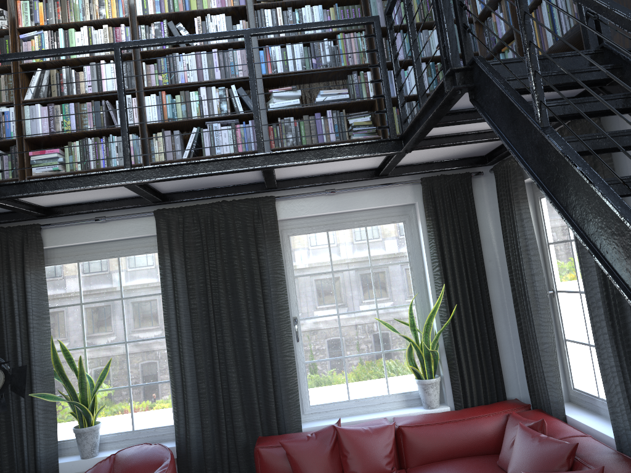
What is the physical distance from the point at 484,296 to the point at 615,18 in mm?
3116

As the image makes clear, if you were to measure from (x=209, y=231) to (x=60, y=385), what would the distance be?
66.0 inches

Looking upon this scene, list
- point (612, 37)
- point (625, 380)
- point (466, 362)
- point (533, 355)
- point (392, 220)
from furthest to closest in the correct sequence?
point (392, 220) → point (466, 362) → point (533, 355) → point (625, 380) → point (612, 37)

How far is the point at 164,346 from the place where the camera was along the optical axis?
14.2ft

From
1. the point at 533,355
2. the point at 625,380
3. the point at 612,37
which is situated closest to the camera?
the point at 612,37

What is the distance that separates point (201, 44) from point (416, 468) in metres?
3.45

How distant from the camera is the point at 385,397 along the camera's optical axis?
4309mm

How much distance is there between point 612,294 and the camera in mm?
2770

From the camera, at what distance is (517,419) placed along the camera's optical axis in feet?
11.4

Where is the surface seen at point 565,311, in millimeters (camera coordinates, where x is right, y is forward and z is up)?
(1757, 3840, -680)

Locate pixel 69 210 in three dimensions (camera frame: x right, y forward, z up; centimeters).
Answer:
(-190, 422, 3)

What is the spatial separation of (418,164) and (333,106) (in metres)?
0.82

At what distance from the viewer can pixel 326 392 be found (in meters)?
4.32

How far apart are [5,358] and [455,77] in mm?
3738

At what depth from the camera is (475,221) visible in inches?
169

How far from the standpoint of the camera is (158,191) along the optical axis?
4.10m

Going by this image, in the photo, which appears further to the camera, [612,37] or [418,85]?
[418,85]

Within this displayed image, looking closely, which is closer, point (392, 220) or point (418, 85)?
point (418, 85)

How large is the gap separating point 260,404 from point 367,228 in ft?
5.25

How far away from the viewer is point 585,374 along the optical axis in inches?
145

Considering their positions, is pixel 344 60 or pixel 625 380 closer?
pixel 625 380

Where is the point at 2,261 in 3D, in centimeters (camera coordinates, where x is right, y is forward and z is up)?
(-234, 409, -35)

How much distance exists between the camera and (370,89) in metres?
4.22
